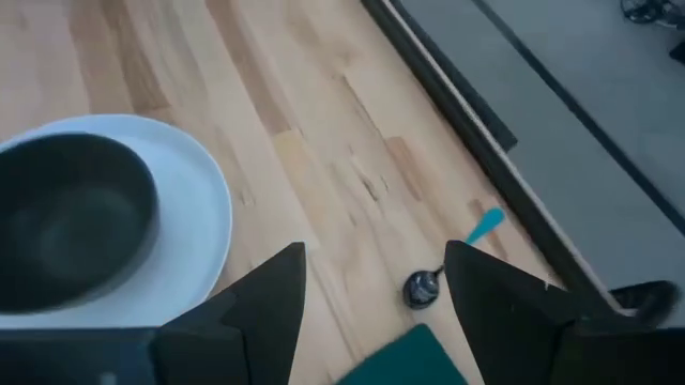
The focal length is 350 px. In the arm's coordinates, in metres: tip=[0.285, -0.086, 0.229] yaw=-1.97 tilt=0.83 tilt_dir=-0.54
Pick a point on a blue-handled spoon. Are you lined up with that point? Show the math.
Blue-handled spoon: pixel (422, 287)
Spot straight below the gripper: (316, 329)
Error right in the image ≈ 0.103 m
Error up in the image ≈ 0.040 m
Image right, in the arm's axes = (cos(yaw), sin(yaw)) = (cos(-1.97), sin(-1.97)) = (-0.389, -0.921)
Image up, in the arm's axes = (-sin(yaw), cos(yaw)) = (0.921, -0.389)
Move = error right × image right + error up × image up = 0.103 × (-0.389, -0.921) + 0.040 × (0.921, -0.389) = (-0.003, -0.110) m
Goal = tip + move = (0.285, -0.086) + (-0.003, -0.110) = (0.282, -0.196) m
Distance to move = √((-0.003)² + (-0.110)²) = 0.110 m
Lined up (within 0.02 m)? 0.110 ≥ 0.02, so no
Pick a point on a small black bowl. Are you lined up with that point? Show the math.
Small black bowl: pixel (77, 183)
Spot straight below the gripper: (316, 329)
Error right in the image ≈ -0.228 m
Error up in the image ≈ 0.119 m
Image right, in the arm's axes = (cos(yaw), sin(yaw)) = (cos(-1.97), sin(-1.97)) = (-0.389, -0.921)
Image up, in the arm's axes = (-sin(yaw), cos(yaw)) = (0.921, -0.389)
Move = error right × image right + error up × image up = -0.228 × (-0.389, -0.921) + 0.119 × (0.921, -0.389) = (0.198, 0.164) m
Goal = tip + move = (0.285, -0.086) + (0.198, 0.164) = (0.483, 0.078) m
Distance to move = √(0.198² + 0.164²) = 0.257 m
Lined up (within 0.02 m)? 0.257 ≥ 0.02, so no
